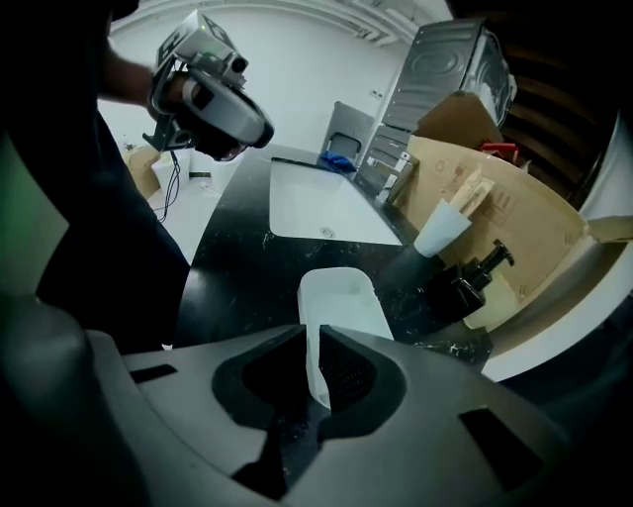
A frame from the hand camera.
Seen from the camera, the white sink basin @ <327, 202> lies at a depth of 13.7 inches.
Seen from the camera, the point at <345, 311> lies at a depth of 6.1 inches.
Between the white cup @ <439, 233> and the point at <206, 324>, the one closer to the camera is the point at <206, 324>.
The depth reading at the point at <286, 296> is 5.8 inches.
